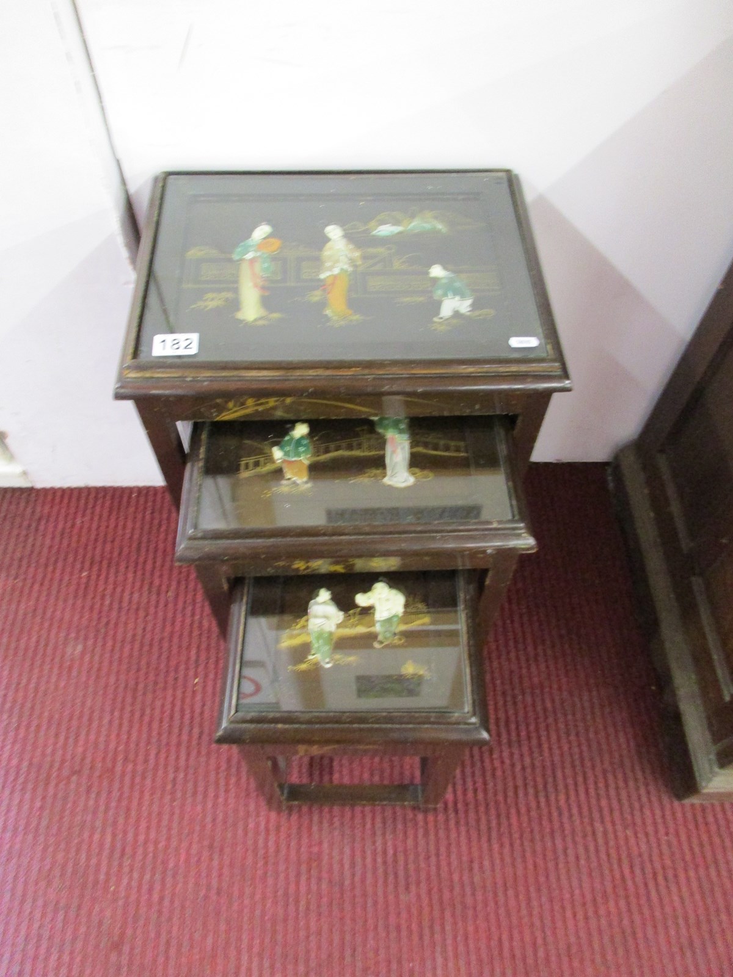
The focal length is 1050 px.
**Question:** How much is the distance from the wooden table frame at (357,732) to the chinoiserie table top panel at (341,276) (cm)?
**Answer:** 46.7 centimeters

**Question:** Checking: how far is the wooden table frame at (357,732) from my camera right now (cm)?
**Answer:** 105.0 centimeters

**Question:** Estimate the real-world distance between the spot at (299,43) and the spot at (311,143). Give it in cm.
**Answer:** 11.9 centimeters

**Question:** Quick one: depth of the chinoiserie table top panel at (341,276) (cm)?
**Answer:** 108.8 centimeters

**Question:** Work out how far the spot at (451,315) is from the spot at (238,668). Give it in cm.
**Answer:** 41.8 centimeters

